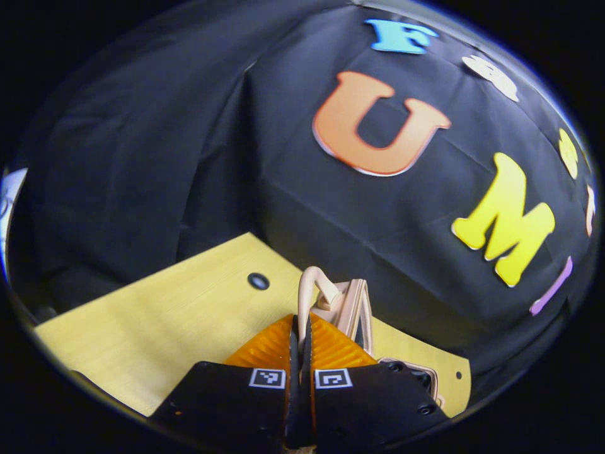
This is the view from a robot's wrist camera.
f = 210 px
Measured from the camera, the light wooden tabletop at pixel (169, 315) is 24.6cm away.
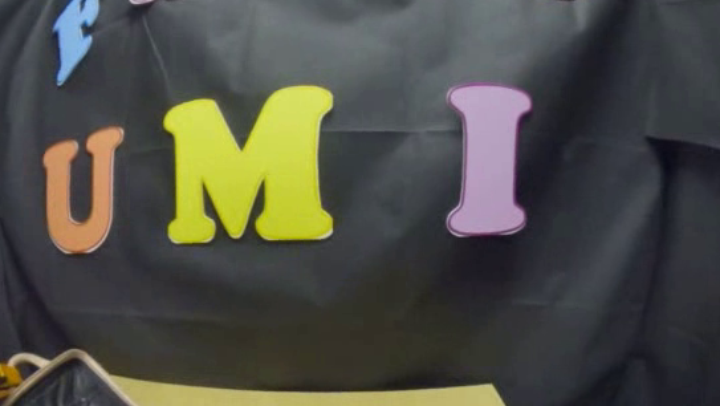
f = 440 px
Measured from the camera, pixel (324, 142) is 75.5cm away.
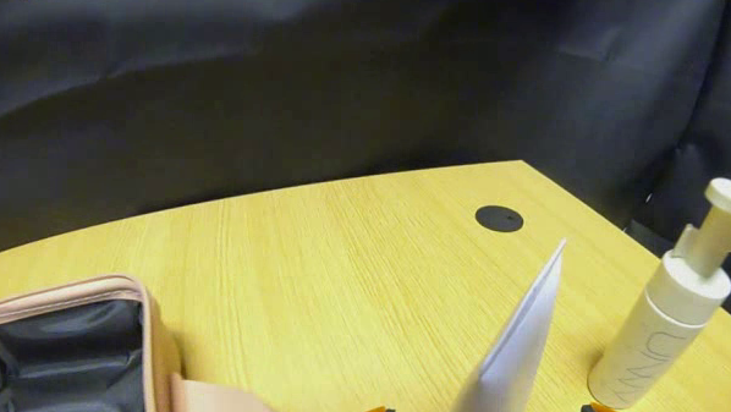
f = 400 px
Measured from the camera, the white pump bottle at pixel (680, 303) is 13.9cm away.
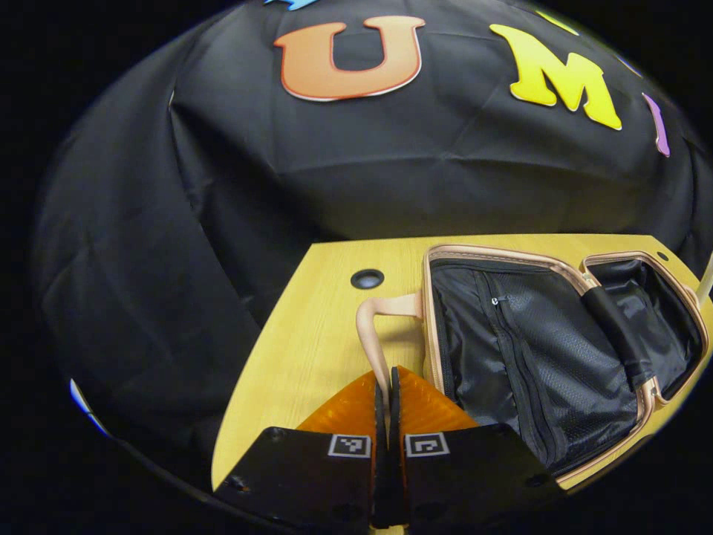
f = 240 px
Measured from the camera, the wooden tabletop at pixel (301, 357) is 25.4cm away.
